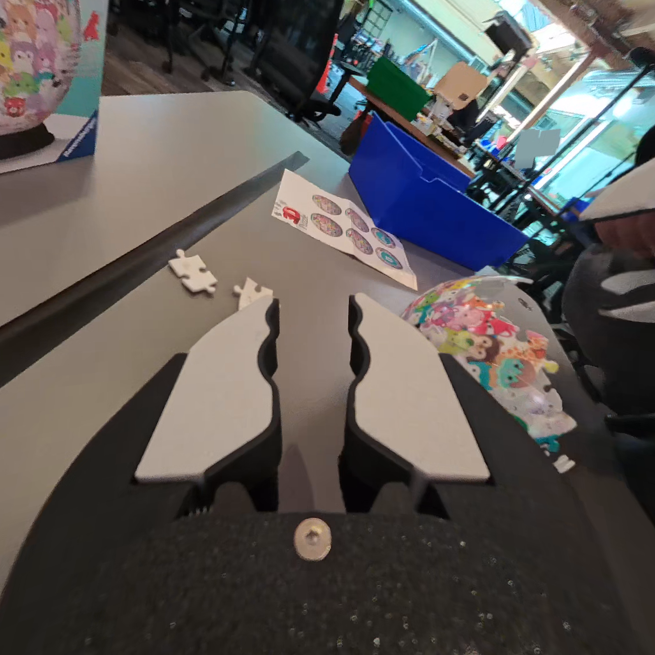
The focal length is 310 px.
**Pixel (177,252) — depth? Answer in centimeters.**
about 22.4cm

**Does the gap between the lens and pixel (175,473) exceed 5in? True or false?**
false

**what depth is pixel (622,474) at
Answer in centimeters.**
about 39.7cm

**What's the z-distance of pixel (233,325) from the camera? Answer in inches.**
about 4.1in

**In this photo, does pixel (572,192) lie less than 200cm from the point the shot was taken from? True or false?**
false

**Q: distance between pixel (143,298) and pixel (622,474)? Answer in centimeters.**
about 55.0cm

